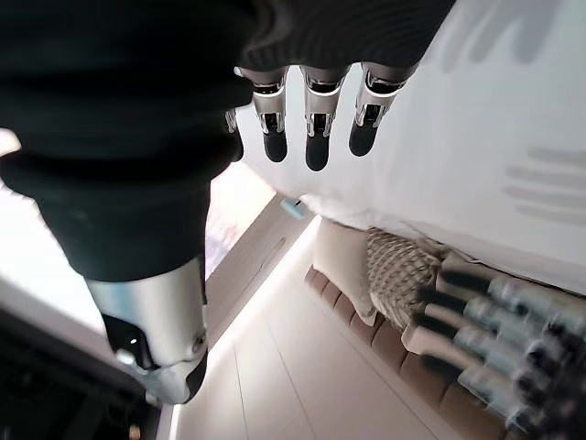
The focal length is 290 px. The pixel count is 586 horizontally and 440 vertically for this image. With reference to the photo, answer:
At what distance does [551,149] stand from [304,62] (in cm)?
29.1

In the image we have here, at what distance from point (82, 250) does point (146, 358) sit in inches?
2.35

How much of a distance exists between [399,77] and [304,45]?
71 mm

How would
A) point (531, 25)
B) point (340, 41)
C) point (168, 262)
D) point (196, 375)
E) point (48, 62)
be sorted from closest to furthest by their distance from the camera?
point (48, 62)
point (340, 41)
point (168, 262)
point (196, 375)
point (531, 25)

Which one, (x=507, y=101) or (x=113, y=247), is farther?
(x=507, y=101)

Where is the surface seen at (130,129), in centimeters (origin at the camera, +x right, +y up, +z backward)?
(-2.8, 1.9, -5.4)

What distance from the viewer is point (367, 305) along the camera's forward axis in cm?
99.9

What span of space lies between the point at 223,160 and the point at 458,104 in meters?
0.296

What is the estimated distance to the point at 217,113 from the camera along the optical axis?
2.46 inches

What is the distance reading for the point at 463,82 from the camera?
0.261 meters

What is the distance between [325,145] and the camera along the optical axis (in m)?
0.199

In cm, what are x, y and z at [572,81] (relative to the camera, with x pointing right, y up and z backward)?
(21.0, 10.9, -20.2)

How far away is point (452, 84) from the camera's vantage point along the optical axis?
10.61 inches

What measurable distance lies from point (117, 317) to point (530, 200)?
395 millimetres

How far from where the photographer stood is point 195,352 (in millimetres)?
130

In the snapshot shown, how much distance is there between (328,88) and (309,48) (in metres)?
0.089

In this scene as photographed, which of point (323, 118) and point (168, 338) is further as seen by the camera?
point (323, 118)

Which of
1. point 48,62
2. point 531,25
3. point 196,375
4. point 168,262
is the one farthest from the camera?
point 531,25

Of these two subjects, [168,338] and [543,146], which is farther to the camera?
[543,146]

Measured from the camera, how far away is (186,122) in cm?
5.8

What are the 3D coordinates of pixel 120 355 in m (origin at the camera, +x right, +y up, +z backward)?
(-0.065, -0.049, -0.119)

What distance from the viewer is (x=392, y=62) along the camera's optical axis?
3.60 inches

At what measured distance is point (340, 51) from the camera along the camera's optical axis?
0.238 feet
